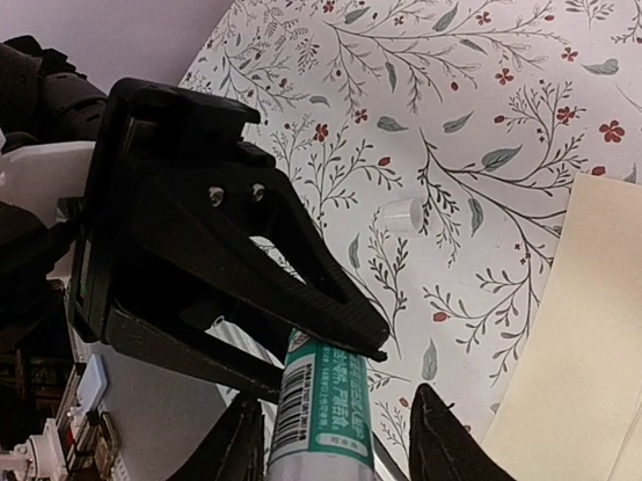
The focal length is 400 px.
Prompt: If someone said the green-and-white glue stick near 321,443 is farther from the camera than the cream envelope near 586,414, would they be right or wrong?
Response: wrong

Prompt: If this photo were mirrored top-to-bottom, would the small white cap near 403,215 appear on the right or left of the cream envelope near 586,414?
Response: left

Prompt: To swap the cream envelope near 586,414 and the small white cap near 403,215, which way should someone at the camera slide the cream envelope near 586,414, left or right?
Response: left

